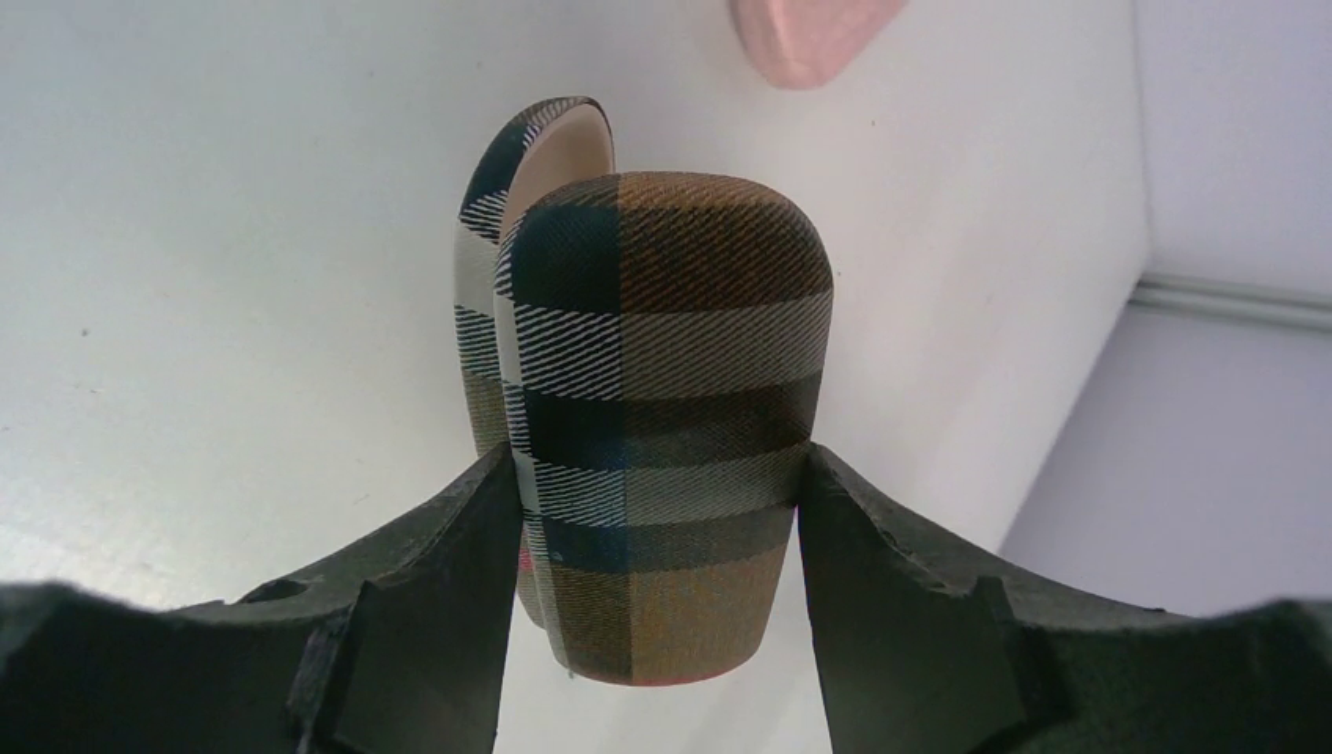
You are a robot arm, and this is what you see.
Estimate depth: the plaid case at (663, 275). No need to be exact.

4 inches

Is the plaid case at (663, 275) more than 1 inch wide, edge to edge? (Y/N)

Y

